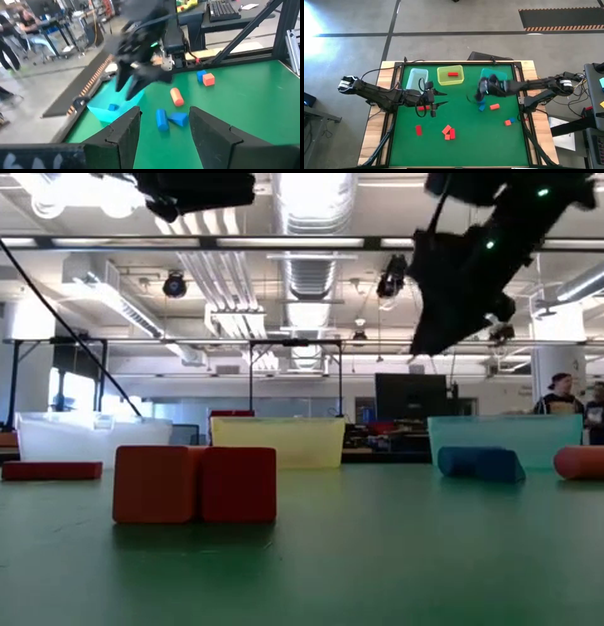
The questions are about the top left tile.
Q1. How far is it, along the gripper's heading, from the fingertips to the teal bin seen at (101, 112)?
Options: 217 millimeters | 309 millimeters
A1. 309 millimeters

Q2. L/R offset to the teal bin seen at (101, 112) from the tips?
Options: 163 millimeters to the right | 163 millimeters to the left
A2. 163 millimeters to the left

